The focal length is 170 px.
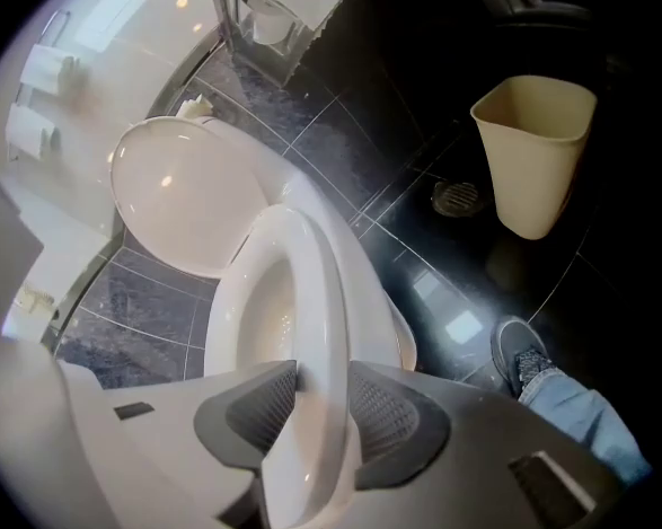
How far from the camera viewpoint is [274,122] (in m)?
0.456

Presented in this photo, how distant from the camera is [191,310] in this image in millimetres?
548

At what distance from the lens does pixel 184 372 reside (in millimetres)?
371

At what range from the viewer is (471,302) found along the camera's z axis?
37.4 centimetres

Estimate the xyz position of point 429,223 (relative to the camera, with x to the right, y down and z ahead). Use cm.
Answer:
(33.8, -14.3, 54.2)

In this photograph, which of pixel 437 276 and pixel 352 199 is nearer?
pixel 437 276

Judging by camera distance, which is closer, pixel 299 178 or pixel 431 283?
pixel 299 178

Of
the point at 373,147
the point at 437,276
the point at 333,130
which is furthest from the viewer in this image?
the point at 373,147

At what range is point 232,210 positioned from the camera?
13.68 inches

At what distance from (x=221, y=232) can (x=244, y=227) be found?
6.1 cm

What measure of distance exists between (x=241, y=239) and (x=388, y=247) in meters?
0.491

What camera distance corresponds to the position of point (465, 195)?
1.571 ft

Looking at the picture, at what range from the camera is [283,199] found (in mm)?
373

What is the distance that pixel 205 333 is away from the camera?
533 mm

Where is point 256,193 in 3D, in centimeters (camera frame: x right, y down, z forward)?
(-16.0, -15.6, 33.9)

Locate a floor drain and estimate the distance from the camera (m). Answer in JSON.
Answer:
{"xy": [458, 196], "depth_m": 0.496}

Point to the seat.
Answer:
(311, 310)

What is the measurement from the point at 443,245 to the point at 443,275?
0.100 m

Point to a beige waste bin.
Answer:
[535,151]

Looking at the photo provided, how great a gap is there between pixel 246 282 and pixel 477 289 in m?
0.577
